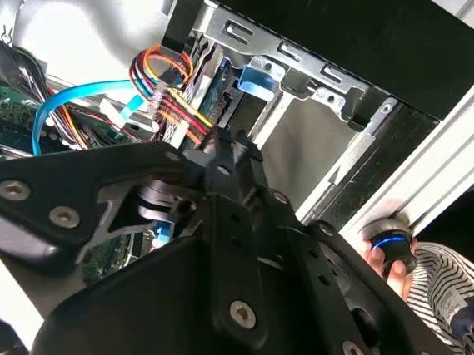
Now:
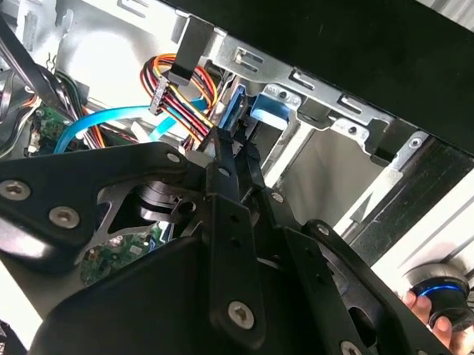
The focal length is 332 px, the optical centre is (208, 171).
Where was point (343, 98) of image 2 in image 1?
[326, 68]
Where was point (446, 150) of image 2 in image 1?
[412, 114]
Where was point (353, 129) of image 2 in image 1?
[331, 97]
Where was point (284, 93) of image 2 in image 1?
[269, 64]
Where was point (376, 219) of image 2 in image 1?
[352, 179]
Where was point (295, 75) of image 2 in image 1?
[283, 47]
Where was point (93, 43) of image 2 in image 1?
[49, 15]
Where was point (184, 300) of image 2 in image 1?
on the gripper
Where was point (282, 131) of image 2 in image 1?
[267, 102]
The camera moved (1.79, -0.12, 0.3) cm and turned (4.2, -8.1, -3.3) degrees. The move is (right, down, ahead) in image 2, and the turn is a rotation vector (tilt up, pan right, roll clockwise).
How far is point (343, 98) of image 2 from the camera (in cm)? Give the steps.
Same point in image 1: (326, 68)
Lens distortion: small
Without the rotation = (326, 68) rotated by (-4.2, 8.1, 3.3) degrees = (384, 97)
Shift in x = 384 - 343 = 41 px
Pixels from centre = 384 - 208 = 176 px
Depth = (focal length * move right - pixels from centre * move ahead) / shift = (332 * 1.79 - 176 * 0.3) / 41 = (594.28 - 52.8) / 41 = 541.48 / 41 = 13.2 cm
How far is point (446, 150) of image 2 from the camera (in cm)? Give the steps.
Same point in image 1: (412, 114)
Lens distortion: small
Without the rotation = (412, 114) rotated by (-4.2, 8.1, 3.3) degrees = (484, 148)
Shift in x = 484 - 446 = 38 px
Pixels from centre = 484 - 208 = 276 px
Depth = (focal length * move right - pixels from centre * move ahead) / shift = (332 * 1.79 - 276 * 0.3) / 38 = (594.28 - 82.8) / 38 = 511.48 / 38 = 13.5 cm
